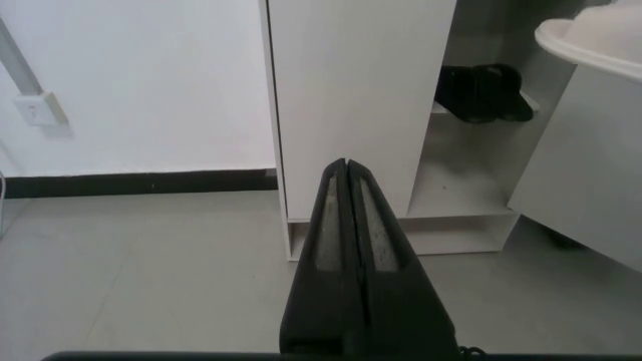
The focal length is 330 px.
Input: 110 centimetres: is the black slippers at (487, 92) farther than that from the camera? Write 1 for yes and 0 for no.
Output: 0
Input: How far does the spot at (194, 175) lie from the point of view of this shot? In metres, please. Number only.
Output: 0.875
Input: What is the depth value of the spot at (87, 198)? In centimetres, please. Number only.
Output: 89.9
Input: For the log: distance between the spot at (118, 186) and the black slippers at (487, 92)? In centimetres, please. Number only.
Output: 90.3
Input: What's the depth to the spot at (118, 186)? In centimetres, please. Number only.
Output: 87.9
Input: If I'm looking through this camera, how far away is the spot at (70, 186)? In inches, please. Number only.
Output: 34.4
